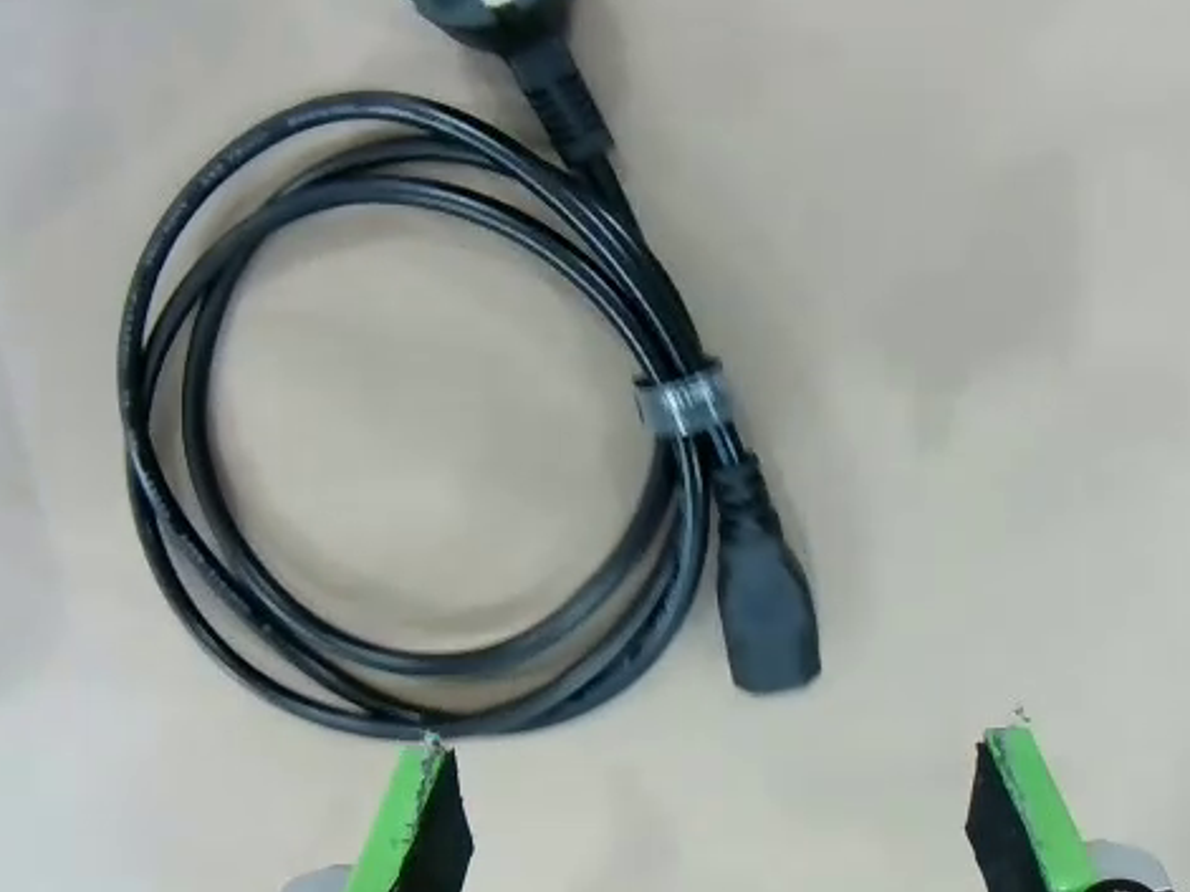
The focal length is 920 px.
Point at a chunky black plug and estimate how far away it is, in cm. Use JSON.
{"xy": [764, 595], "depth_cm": 20.7}
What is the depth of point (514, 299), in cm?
20.3
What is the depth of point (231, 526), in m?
0.214
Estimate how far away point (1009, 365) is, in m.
0.211
